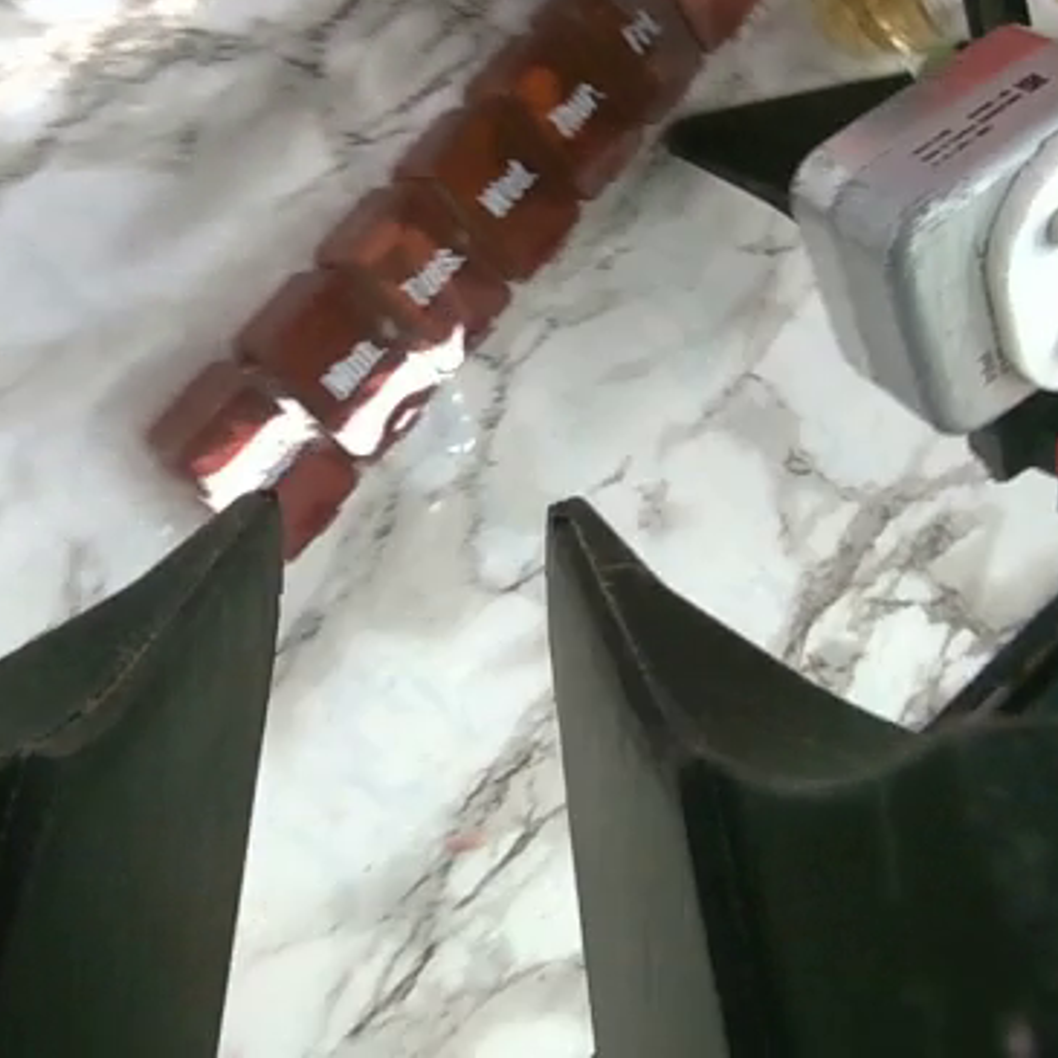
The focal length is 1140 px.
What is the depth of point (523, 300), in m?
0.301
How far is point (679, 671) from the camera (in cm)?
8.7
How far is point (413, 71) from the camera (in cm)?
27.8
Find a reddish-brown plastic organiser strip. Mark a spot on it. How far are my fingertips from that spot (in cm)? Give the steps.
Where the fingertips would meet: at (411, 519), depth ≈ 14.9 cm
Reddish-brown plastic organiser strip: at (352, 346), depth ≈ 24.8 cm
Ahead = object depth − fingertip depth = 24.8 − 14.9 = 9.9 cm
Right of the fingertips ≈ -1.7 cm
Down from the fingertips ≈ -2.5 cm
Straight-line distance = √(ahead² + right² + down²) = √(9.9² + (-1.7)² + (-2.5)²) = 10.4 cm
